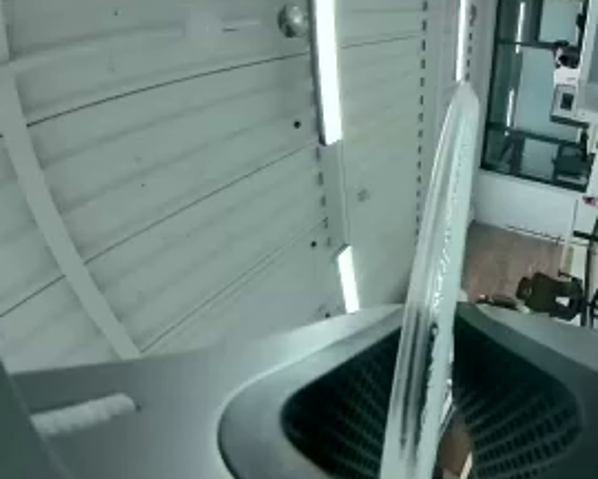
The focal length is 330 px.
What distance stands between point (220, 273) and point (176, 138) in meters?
1.065

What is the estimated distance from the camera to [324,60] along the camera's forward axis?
2065 mm

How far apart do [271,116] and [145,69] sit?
0.976 meters

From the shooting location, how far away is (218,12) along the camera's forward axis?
1.846 metres

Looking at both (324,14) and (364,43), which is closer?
(324,14)

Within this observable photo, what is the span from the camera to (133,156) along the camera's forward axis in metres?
1.950

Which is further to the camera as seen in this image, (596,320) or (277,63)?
(596,320)

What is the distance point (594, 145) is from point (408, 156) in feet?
8.022

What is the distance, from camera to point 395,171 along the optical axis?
4133 mm

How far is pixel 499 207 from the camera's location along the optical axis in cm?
553.8

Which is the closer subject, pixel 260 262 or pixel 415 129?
pixel 260 262

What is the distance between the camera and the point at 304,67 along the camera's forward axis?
2486mm

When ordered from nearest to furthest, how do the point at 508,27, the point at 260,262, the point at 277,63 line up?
the point at 277,63
the point at 260,262
the point at 508,27

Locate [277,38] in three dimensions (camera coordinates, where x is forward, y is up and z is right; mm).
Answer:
(2207, 1382, -240)

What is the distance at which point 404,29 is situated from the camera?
10.327ft

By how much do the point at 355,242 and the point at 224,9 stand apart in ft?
9.217

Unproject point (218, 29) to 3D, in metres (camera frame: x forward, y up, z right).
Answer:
(1.632, 1.039, -0.499)

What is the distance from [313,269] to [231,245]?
1106 mm

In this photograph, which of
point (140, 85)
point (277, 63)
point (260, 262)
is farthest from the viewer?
point (260, 262)

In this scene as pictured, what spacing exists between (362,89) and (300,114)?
853 mm

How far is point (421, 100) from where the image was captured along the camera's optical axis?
4.012 metres

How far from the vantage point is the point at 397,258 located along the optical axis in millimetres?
5058

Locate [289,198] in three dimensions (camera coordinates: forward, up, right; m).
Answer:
(2.964, 0.341, -0.090)
